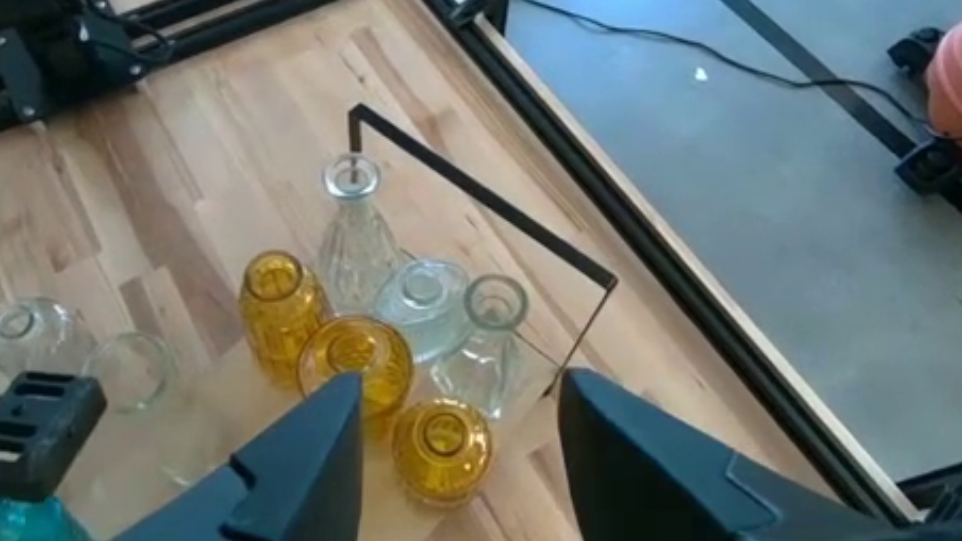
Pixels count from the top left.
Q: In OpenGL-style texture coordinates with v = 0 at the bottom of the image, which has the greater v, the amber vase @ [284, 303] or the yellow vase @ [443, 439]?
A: the amber vase
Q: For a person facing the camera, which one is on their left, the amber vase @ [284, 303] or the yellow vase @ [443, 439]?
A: the yellow vase
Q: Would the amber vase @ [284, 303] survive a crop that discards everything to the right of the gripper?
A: yes
